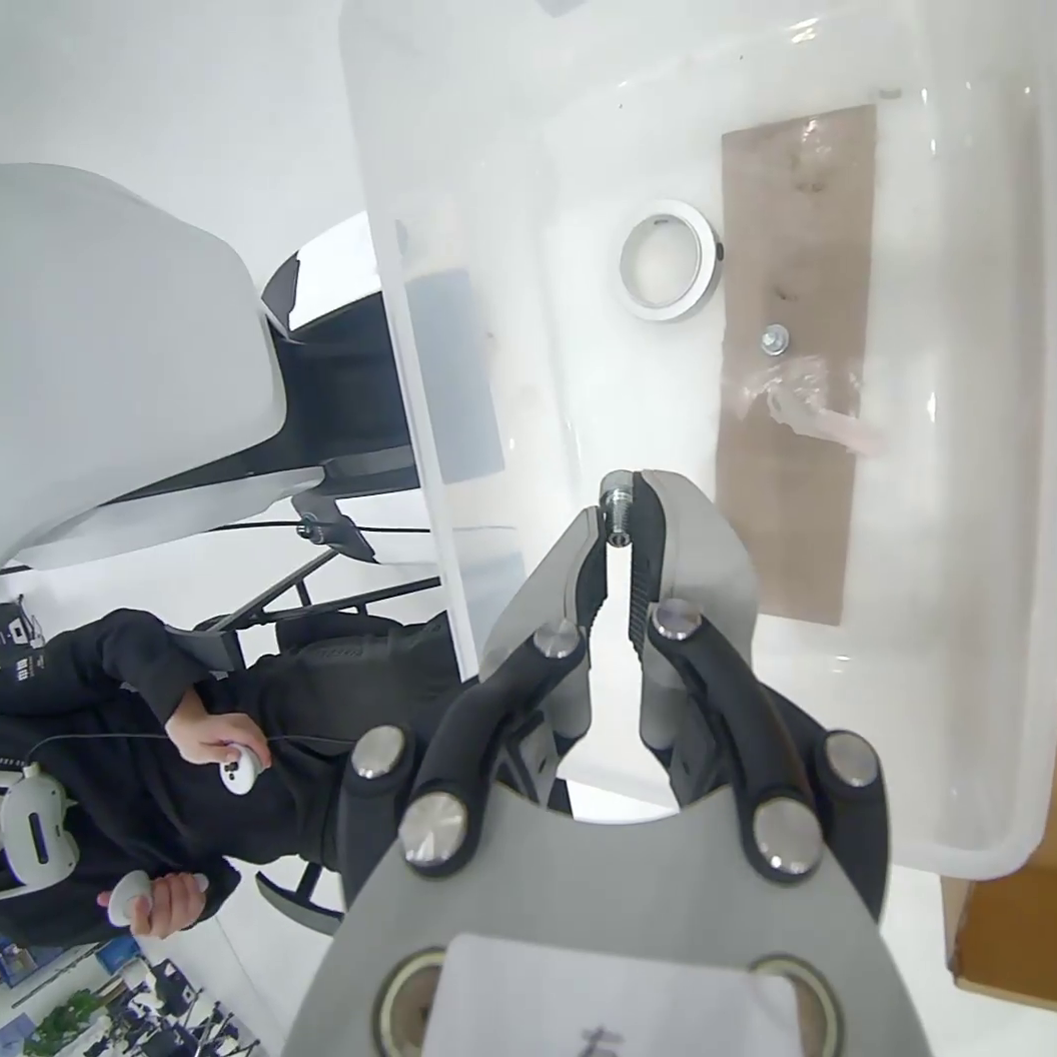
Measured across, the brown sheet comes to 5.7 centimeters.
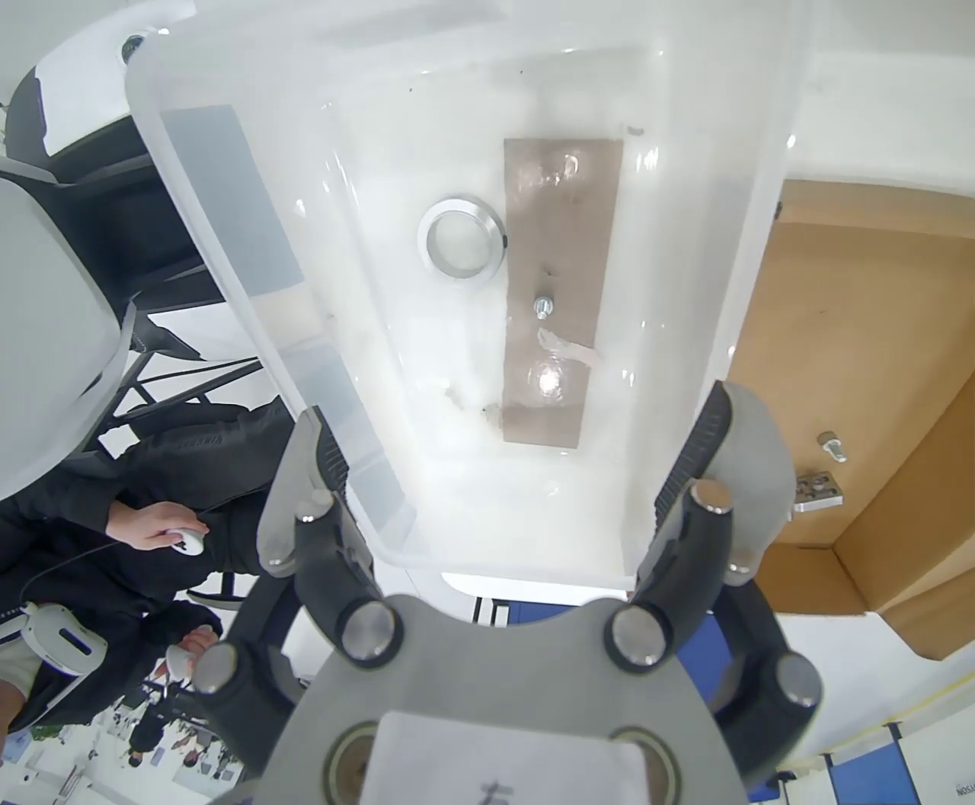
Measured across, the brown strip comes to 5.8 centimeters.
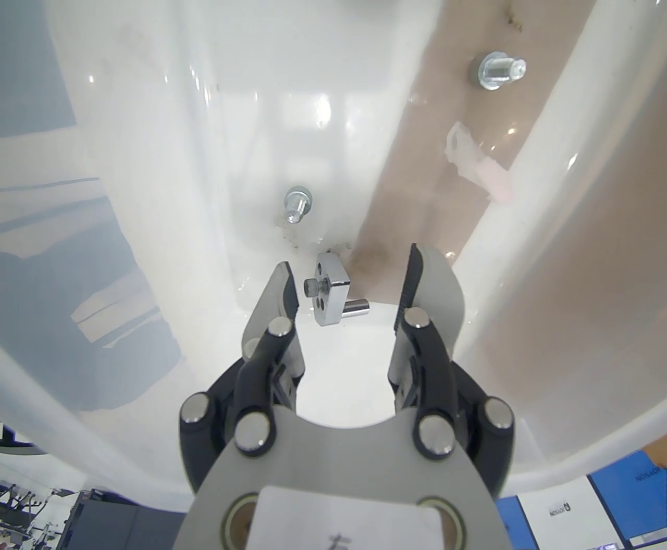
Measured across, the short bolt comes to 1.3 centimeters.
